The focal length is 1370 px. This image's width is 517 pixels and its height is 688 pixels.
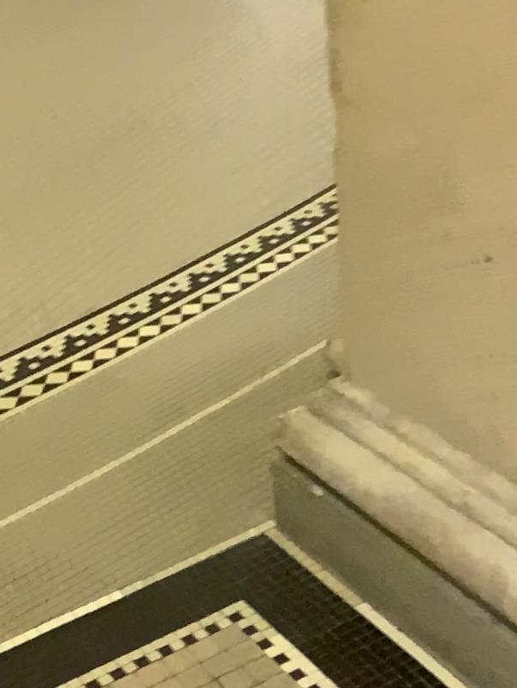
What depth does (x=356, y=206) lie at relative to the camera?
1.90 m

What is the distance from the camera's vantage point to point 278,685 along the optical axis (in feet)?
6.28

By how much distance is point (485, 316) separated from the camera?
1.76 metres

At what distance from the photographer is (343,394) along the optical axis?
2.12 metres

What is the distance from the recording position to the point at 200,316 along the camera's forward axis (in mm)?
2954

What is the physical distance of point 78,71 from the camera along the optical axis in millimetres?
4653

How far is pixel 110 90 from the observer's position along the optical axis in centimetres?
443

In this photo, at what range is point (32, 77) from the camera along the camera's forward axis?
462 centimetres

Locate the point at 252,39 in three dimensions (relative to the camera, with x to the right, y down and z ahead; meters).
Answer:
(-0.02, -1.08, 4.81)

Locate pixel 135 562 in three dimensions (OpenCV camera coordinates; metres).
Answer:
(-0.20, 0.35, 2.20)

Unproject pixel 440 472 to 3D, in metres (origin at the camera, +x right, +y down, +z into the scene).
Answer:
(0.25, 0.18, 1.90)

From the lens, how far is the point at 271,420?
2525 millimetres
